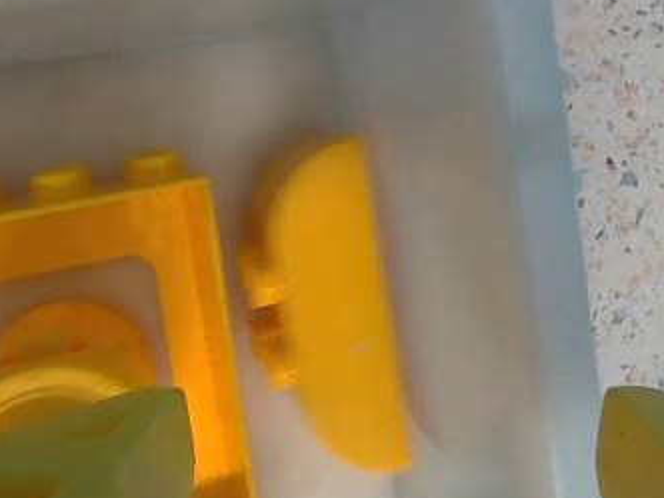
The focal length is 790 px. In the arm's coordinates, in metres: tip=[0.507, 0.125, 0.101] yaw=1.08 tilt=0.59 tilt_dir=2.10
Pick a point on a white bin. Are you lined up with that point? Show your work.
White bin: at (531, 149)
Going straight down, the gripper lands at: (300, 337)
Gap right in the image ≈ 0.021 m
Gap up in the image ≈ 0.034 m
Image right, in the arm's axes = (cos(yaw), sin(yaw)) = (cos(1.08), sin(1.08)) = (0.471, 0.882)
Image up, in the arm's axes = (-sin(yaw), cos(yaw)) = (-0.882, 0.471)
Move = gap right · image right + gap up · image up = 0.021 · (0.471, 0.882) + 0.034 · (-0.882, 0.471) = (-0.020, 0.035) m
Target = tip + move = (0.507, 0.125) + (-0.020, 0.035) = (0.487, 0.160) m
Distance to move = √((-0.020)² + 0.035²) = 0.040 m
Lined up (within 0.02 m)? 0.040 ≥ 0.02, so no
